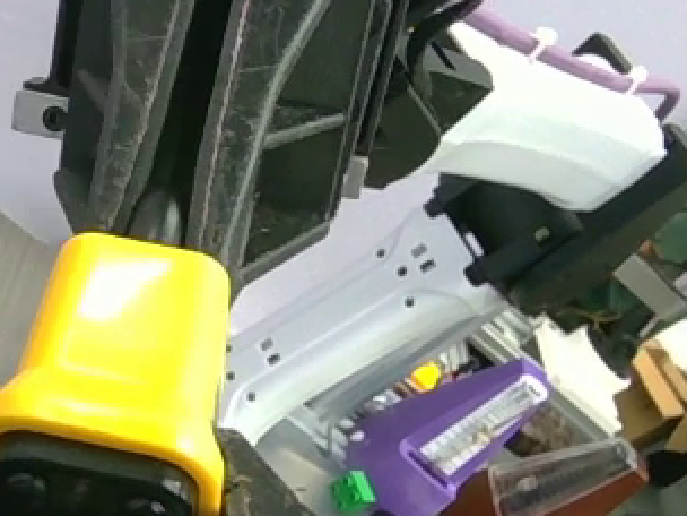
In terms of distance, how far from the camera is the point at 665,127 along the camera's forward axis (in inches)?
20.49

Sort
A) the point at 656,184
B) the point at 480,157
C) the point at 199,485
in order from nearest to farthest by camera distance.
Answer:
the point at 199,485
the point at 480,157
the point at 656,184

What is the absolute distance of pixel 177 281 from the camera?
12.3 cm

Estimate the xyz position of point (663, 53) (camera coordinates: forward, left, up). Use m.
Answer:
(0.841, -0.240, 0.157)

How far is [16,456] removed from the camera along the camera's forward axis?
0.103 m

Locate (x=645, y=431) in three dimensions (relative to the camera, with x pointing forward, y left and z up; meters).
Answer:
(4.037, -1.117, -0.669)

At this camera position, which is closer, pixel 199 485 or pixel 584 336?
pixel 199 485

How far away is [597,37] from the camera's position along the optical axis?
53.7cm

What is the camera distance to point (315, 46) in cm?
19.5

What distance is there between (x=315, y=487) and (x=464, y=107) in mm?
645

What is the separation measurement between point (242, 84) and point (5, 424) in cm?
7.2

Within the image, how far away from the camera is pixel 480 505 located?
1.052 m

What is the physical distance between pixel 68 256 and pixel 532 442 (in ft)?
4.808

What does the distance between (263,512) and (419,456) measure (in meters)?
0.882

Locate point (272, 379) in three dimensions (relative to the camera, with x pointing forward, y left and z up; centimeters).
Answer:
(61.5, 4.6, -7.6)

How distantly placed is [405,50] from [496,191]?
252 millimetres

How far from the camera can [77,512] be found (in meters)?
0.108

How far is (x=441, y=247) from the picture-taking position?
582mm

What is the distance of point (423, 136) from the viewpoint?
343 mm

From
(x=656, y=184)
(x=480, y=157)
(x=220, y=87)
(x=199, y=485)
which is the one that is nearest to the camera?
(x=199, y=485)

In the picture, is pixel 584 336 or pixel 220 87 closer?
pixel 220 87

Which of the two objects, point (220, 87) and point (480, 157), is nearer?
point (220, 87)

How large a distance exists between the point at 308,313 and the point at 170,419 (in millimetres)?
509
